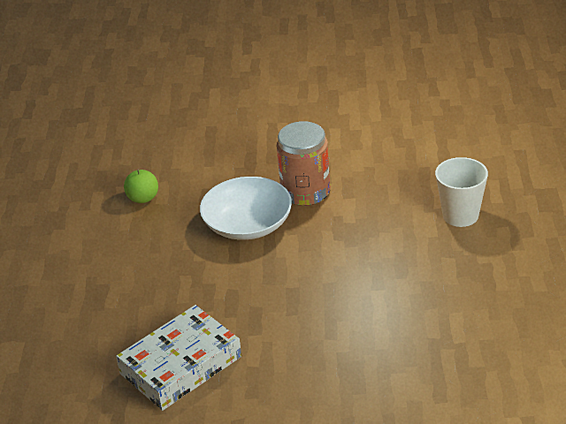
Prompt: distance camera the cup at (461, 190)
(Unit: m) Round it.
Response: The cup at (461, 190) sits about 2.0 m away.

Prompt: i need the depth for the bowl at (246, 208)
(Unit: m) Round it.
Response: Approximately 2.2 m.

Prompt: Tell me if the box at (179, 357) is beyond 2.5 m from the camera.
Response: No.

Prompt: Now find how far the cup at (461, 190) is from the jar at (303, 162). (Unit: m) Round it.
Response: They're about 0.3 m apart.

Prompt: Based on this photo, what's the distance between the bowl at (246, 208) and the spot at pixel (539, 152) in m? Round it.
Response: They're about 0.5 m apart.

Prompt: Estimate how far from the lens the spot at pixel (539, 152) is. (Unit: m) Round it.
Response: 2.2 m or so.

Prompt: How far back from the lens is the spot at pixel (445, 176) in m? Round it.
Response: Roughly 2.1 m.

